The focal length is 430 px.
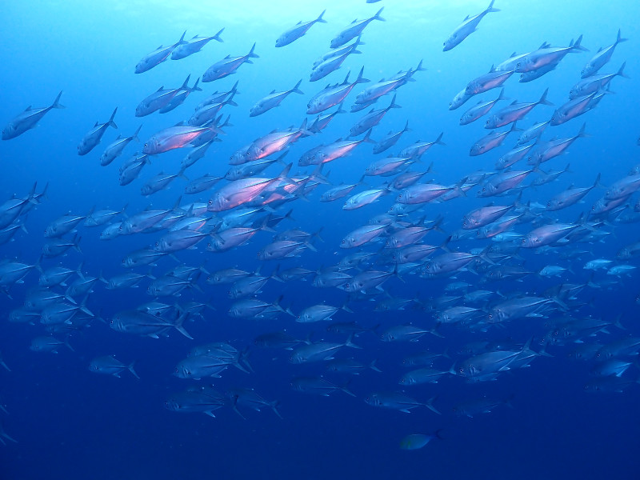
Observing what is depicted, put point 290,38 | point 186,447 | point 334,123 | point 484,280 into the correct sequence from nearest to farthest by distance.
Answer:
point 290,38
point 484,280
point 186,447
point 334,123

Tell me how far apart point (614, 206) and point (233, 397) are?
6.10m

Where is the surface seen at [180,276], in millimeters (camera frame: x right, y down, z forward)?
(-2354, 614, 7219)

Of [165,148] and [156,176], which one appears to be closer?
[165,148]

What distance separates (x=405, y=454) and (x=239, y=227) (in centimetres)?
914

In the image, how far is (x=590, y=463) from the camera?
502 inches

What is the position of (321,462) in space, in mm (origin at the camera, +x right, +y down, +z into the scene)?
(32, 5990, 11508)

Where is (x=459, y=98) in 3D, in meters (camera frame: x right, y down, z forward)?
(2.14, -2.16, 6.56)

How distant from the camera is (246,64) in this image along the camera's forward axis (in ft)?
113

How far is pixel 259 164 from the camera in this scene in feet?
20.5

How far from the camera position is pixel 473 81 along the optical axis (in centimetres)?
605

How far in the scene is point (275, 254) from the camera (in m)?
6.31

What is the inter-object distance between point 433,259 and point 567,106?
9.16ft

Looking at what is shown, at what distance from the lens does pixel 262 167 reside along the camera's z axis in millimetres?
6348

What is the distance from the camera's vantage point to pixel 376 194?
616 centimetres

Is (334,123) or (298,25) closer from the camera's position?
(298,25)

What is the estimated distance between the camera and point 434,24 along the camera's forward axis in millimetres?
25688

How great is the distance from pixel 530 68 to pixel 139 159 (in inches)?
226

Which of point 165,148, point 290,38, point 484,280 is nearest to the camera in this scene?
point 165,148

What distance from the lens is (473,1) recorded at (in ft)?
73.8

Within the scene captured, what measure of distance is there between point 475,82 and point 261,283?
4211 millimetres

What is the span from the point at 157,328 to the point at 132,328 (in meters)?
0.36

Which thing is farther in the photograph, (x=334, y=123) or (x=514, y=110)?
(x=334, y=123)
